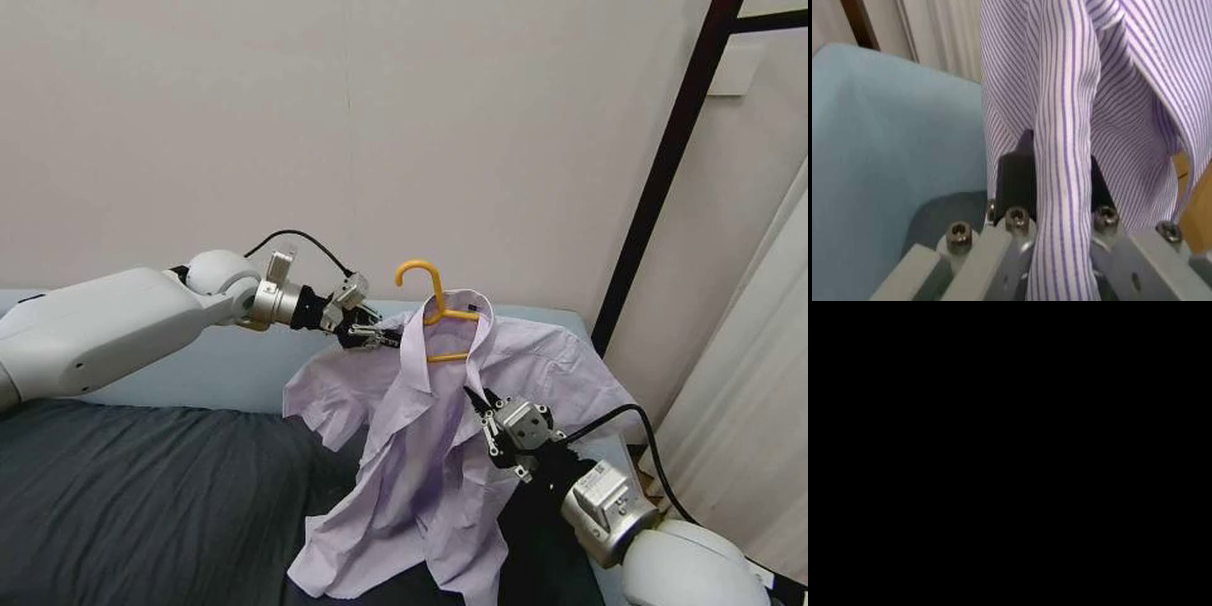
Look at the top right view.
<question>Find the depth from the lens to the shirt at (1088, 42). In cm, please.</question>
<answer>I'd estimate 11.1 centimetres.</answer>
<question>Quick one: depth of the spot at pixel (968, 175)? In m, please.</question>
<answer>Close to 0.753 metres.</answer>
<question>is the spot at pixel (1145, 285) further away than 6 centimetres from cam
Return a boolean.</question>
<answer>true</answer>
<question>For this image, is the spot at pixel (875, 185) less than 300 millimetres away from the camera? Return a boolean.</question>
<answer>false</answer>
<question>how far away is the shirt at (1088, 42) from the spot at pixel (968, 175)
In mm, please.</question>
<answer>Straight line: 663 millimetres.</answer>
